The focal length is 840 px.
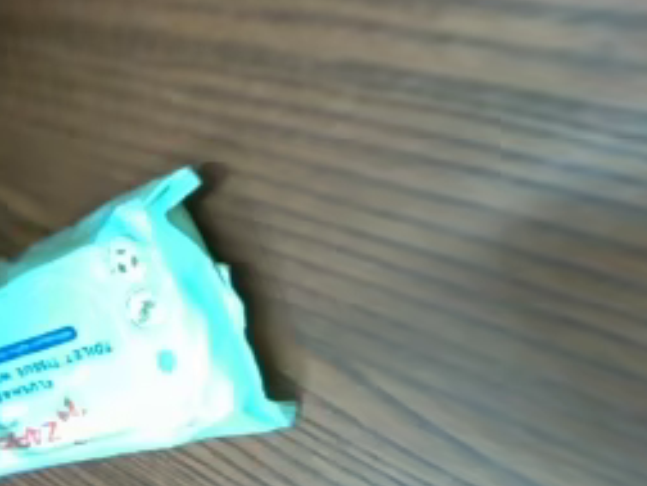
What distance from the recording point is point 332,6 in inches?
8.85

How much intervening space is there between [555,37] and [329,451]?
0.130 metres

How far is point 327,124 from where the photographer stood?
23.0cm

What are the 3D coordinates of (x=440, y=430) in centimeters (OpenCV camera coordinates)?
(3.2, 5.1, 22.7)

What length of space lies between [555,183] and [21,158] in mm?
174

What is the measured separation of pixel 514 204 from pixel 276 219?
6.9 cm

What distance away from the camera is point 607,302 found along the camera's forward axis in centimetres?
20.4

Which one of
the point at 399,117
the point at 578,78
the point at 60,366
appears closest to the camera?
the point at 578,78

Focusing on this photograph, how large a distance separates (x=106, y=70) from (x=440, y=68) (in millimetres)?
107

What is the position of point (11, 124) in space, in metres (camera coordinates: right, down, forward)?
(-0.104, -0.039, 0.278)

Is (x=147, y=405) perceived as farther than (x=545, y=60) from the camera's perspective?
Yes

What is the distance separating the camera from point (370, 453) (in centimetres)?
23.7

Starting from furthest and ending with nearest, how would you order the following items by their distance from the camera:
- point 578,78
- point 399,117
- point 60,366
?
1. point 60,366
2. point 399,117
3. point 578,78

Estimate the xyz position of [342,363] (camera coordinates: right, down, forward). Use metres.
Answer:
(0.006, 0.035, 0.237)

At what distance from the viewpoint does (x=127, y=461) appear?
0.276m

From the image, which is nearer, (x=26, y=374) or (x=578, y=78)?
(x=578, y=78)

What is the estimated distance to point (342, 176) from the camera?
0.230 meters

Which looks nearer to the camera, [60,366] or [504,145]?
[504,145]

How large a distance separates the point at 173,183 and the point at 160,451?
0.301 feet

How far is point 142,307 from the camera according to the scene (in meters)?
0.229

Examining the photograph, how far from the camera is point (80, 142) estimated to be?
267 millimetres

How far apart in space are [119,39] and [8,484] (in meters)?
0.166

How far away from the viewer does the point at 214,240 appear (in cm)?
25.0
